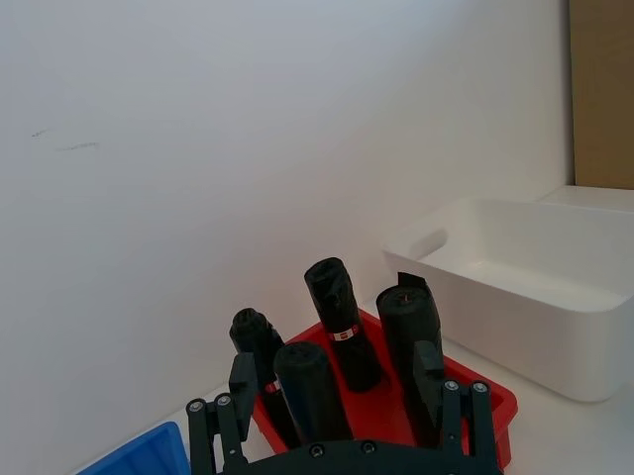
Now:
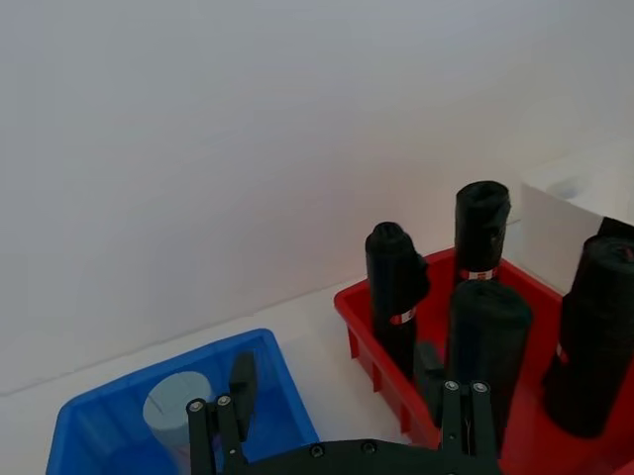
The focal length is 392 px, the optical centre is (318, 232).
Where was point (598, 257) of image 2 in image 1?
[384, 306]
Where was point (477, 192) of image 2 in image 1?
[320, 269]
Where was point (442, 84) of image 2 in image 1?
[300, 184]
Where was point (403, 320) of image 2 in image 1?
[277, 387]
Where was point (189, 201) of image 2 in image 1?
[96, 322]
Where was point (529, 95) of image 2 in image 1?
[379, 177]
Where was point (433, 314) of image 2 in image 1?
hidden
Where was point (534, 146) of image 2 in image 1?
[399, 214]
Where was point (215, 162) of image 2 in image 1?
[114, 285]
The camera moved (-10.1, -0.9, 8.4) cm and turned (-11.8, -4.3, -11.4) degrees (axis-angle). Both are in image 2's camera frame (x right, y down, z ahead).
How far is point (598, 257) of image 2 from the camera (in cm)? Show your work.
In image 1: (384, 306)
Lens distortion: small
Corrected for the turn = (384, 306) rotated by (11.8, 4.3, 11.4) degrees = (405, 240)
Parallax in x = 405 - 598 = -193 px
Pixels from centre = 405 - 318 = 87 px
Depth = (focal length × move right - pixels from centre × move ahead) / parallax = (392 × (-10.1) - 87 × 8.4) / (-193) = (-3959.2 - 730.8) / (-193) = -4690 / (-193) = 24.3 cm
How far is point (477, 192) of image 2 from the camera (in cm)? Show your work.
In image 1: (320, 269)
Lens distortion: small
Corrected for the turn = (320, 269) rotated by (11.8, 4.3, 11.4) degrees = (350, 191)
Parallax in x = 350 - 477 = -127 px
Pixels from centre = 350 - 318 = 32 px
Depth = (focal length × move right - pixels from centre × move ahead) / parallax = (392 × (-10.1) - 32 × 8.4) / (-127) = (-3959.2 - 268.8) / (-127) = -4228 / (-127) = 33.3 cm
